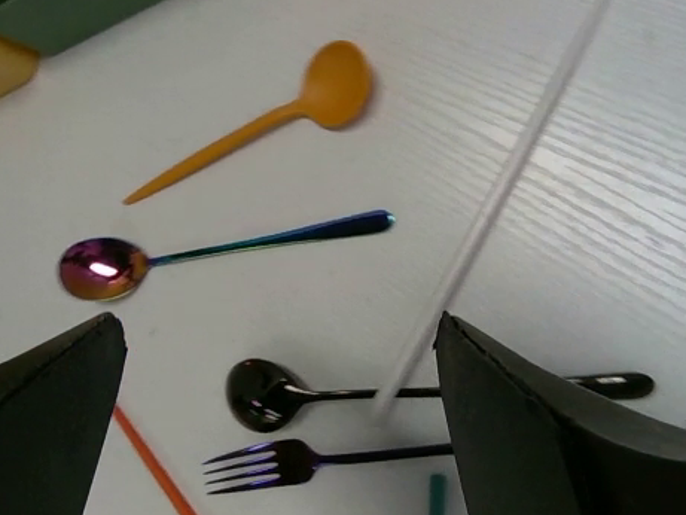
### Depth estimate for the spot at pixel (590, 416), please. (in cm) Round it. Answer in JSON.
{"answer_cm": 9}

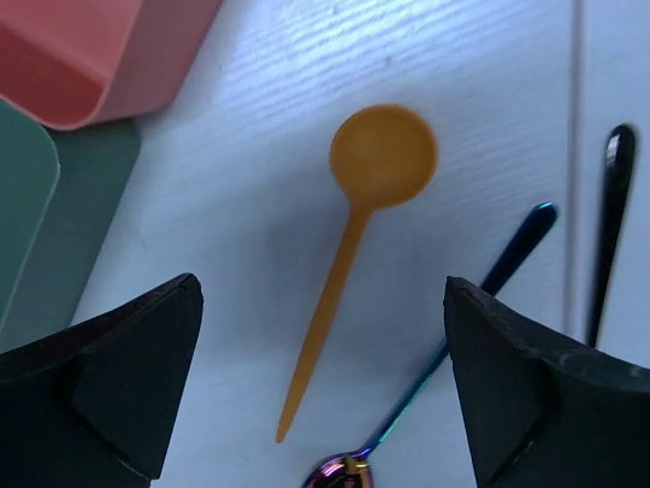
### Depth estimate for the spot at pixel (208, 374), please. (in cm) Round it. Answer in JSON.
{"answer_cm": 24}

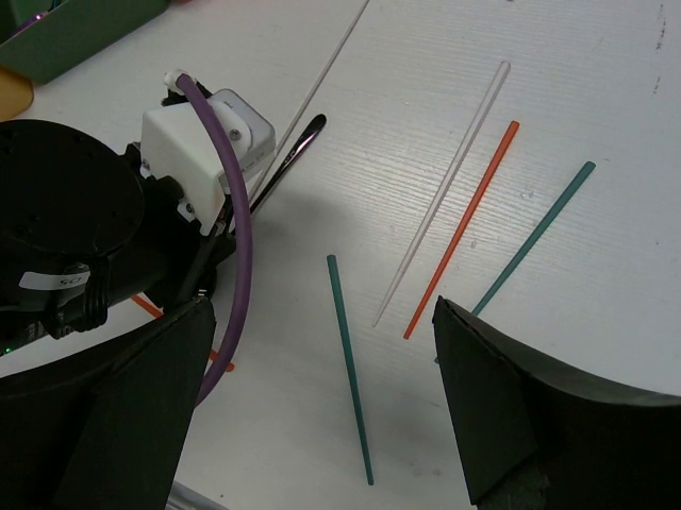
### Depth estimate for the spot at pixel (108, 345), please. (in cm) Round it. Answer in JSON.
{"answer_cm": 10}

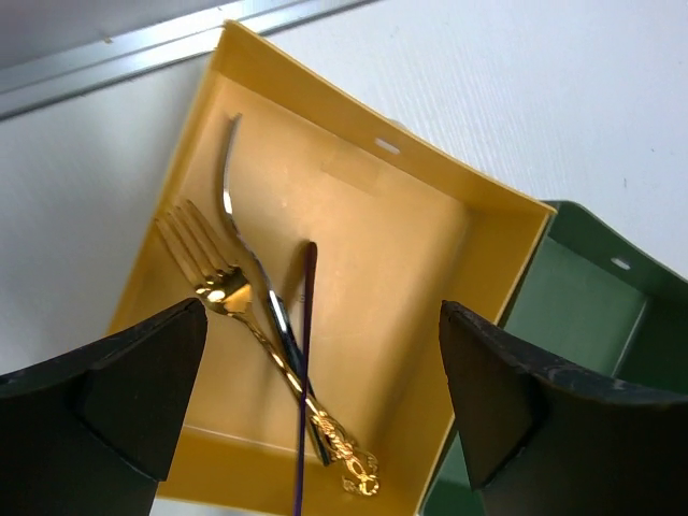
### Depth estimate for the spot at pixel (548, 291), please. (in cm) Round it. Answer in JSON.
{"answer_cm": 31}

